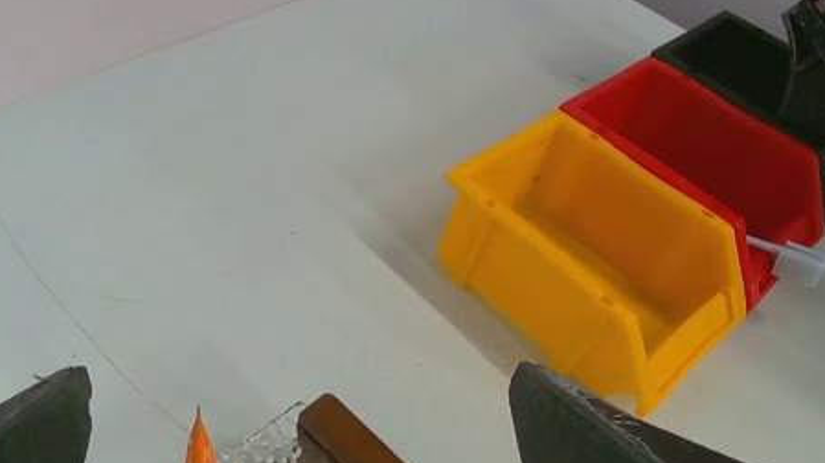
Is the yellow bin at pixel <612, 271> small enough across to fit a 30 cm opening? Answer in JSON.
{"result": true}
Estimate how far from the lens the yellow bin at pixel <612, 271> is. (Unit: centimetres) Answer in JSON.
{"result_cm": 51.0}
